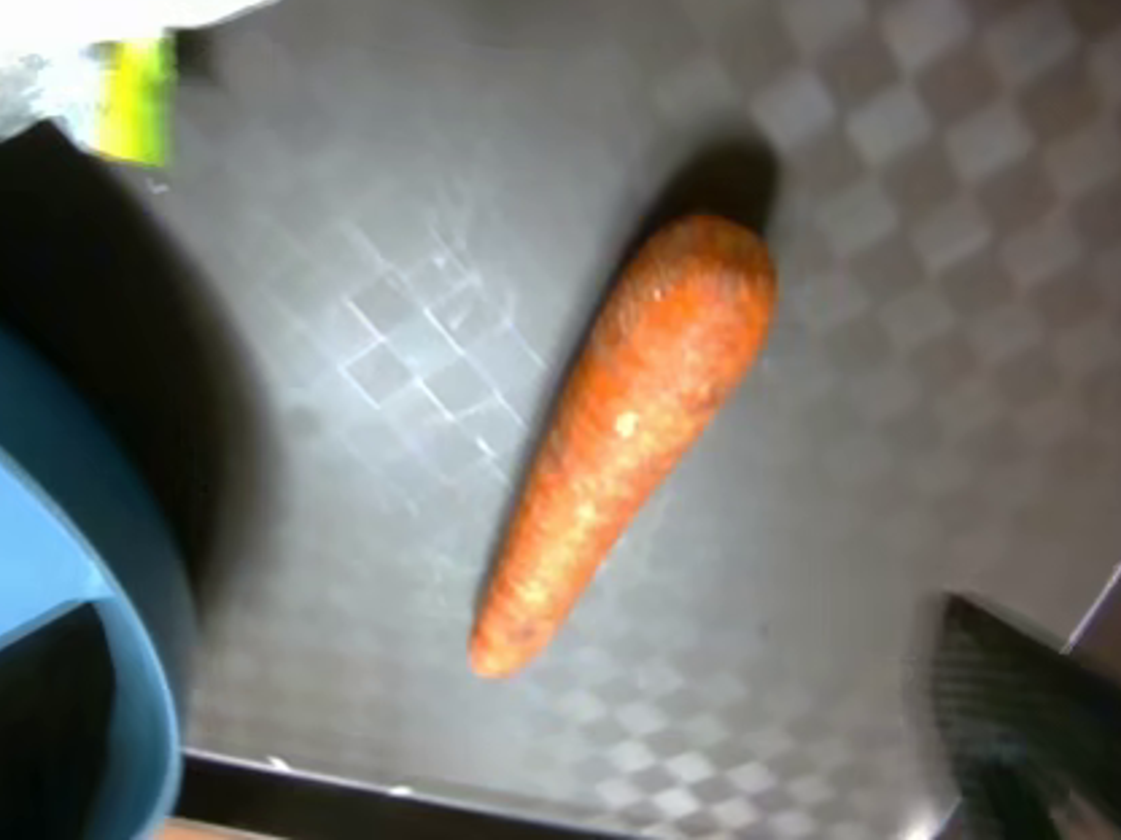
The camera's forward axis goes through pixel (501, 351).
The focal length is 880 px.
1. How is the carrot positioned relative to the camera? Give its x, y, z in cm, where the axes are x right, y down, z forward.
(3.1, -0.6, 14.9)
